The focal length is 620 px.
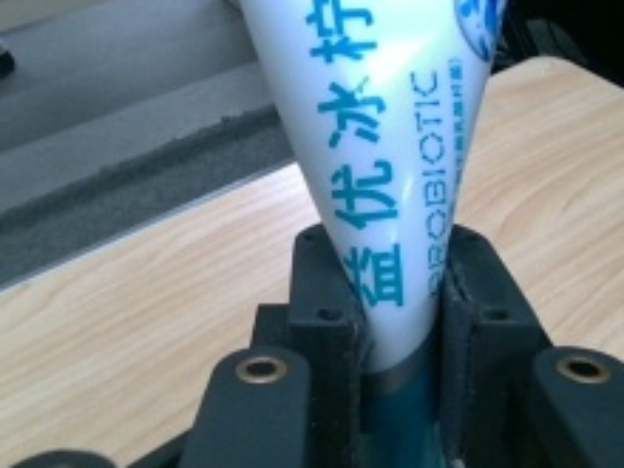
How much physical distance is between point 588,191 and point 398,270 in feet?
1.104

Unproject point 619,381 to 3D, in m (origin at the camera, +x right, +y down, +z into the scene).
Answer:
(0.034, 0.016, 0.068)

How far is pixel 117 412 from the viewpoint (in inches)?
11.30

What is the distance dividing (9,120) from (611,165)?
1469 millimetres

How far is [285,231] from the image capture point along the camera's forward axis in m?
0.366

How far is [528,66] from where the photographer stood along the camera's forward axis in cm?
48.4

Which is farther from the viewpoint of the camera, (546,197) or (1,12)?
(1,12)

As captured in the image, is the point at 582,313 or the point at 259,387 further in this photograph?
the point at 582,313

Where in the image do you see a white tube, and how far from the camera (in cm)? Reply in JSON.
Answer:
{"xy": [390, 112], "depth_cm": 7.8}

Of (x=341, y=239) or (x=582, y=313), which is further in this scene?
(x=582, y=313)

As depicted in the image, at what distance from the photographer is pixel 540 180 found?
0.390m

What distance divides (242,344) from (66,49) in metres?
1.680

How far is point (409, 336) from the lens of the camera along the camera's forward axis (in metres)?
0.089

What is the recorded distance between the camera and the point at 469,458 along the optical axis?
0.270 ft

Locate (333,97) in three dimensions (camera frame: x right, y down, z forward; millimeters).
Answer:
(3, -17, 78)

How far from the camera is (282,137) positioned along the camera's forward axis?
1.440 m

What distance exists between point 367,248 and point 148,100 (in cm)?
155.6

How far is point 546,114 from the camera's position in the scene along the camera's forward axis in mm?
439
